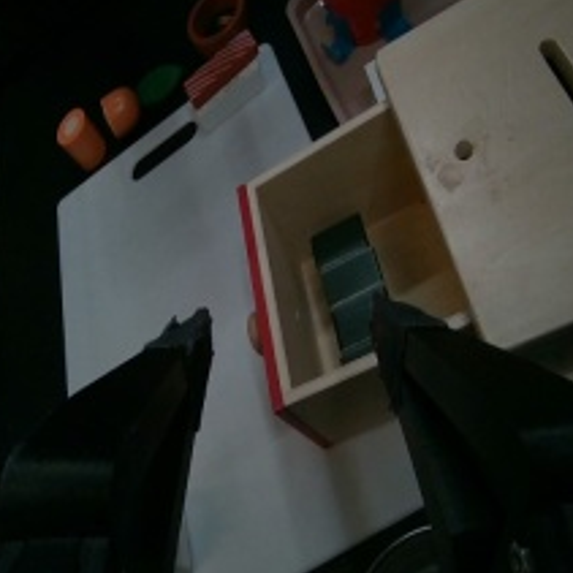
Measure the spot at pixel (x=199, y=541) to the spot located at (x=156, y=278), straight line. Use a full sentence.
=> Measured in 3D, the distance from the spot at pixel (x=199, y=541) to the spot located at (x=156, y=278) is 18.4 centimetres.
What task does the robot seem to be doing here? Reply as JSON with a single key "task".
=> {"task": "opening or closing a small wooden drawer, or reaching for what is inside it"}
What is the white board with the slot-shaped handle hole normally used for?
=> Cutting food on
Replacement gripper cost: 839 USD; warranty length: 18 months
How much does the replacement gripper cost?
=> The replacement gripper costs 839 USD.
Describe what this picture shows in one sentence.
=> A dark gripper hovers over an open wooden drawer with a red front and a dark green block-like object inside, above a white board with some toy-like items near its far edge.
